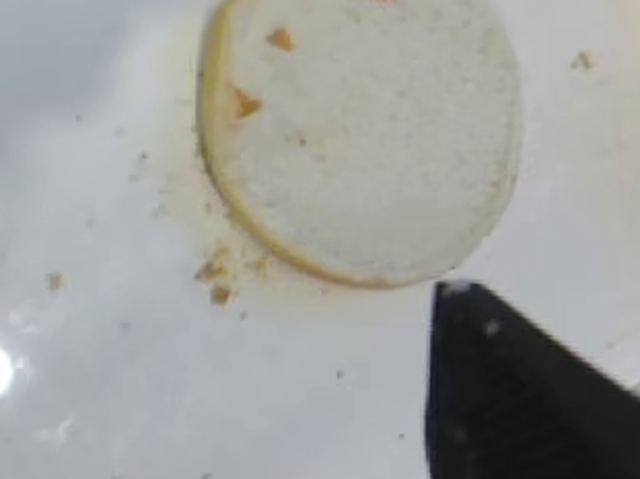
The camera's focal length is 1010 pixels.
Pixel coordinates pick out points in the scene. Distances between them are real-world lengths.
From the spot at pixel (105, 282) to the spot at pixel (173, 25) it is 6.6cm.
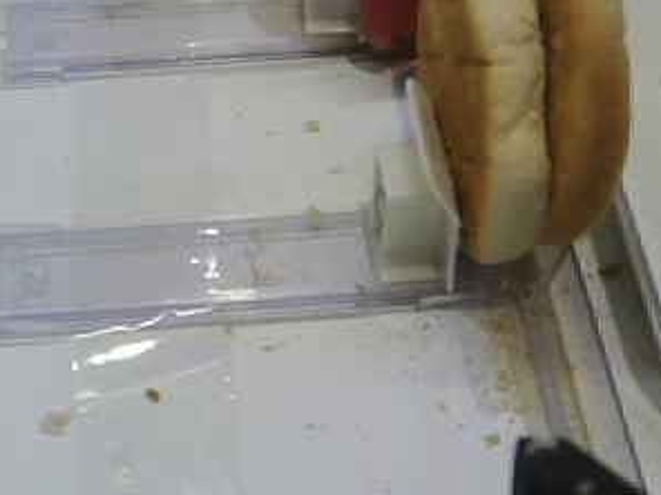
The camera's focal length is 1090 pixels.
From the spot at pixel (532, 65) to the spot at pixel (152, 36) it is 16.4cm.
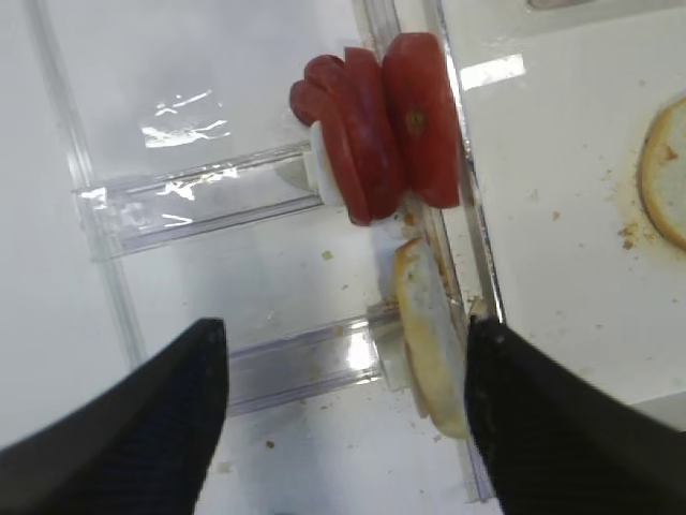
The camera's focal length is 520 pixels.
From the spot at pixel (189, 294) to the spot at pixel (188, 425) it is 19.9cm.
